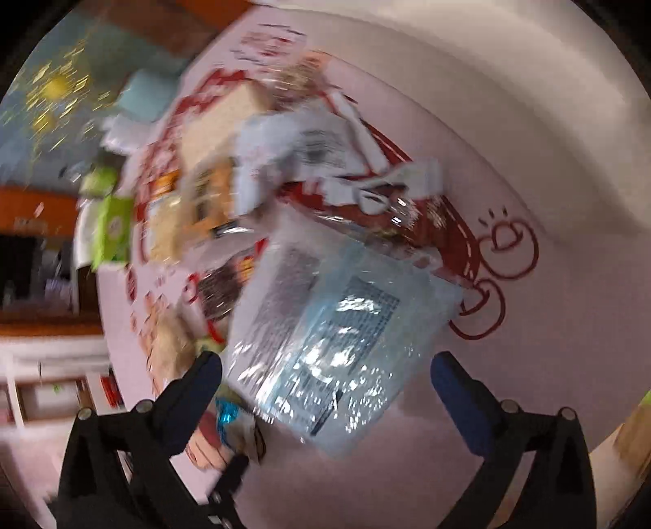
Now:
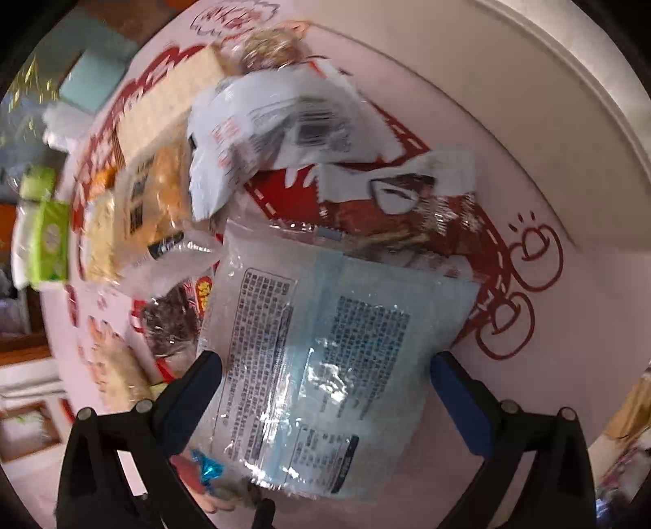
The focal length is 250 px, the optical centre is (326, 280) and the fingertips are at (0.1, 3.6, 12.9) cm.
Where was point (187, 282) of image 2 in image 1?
[236, 258]
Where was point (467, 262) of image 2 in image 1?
[438, 252]
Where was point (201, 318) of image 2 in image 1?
[243, 286]
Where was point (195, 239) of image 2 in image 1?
[243, 225]
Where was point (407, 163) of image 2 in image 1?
[390, 173]
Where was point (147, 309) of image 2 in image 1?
[201, 281]
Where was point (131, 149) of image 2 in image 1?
[192, 159]
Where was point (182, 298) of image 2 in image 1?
[232, 271]
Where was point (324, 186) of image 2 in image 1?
[329, 194]
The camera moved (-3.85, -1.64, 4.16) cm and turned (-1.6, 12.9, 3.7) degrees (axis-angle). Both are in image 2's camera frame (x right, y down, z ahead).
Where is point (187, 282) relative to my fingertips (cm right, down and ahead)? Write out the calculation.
Match in image 1: (236, 258)
Lens distortion: too large to triangulate
Depth by eye: about 13.6 cm
Right of the camera: about -8.5 cm
Down from the camera: about 0.1 cm
From the fingertips = (right, down, depth) - fingertips = (-8.5, 0.1, 13.6) - (0.1, 3.6, 12.9) = (-8.6, -3.5, 0.7) cm
If I closed now, would that point be between the fingertips? no
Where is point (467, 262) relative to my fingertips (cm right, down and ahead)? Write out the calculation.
Match in image 1: (438, 252)
Lens distortion: too large to triangulate
Depth by eye: about 11.1 cm
Right of the camera: about 7.1 cm
Down from the camera: about -0.9 cm
From the fingertips = (right, down, depth) - fingertips = (7.1, -0.9, 11.1) - (0.1, 3.6, 12.9) = (7.0, -4.5, -1.8) cm
If I closed now, would that point be between the fingertips? no
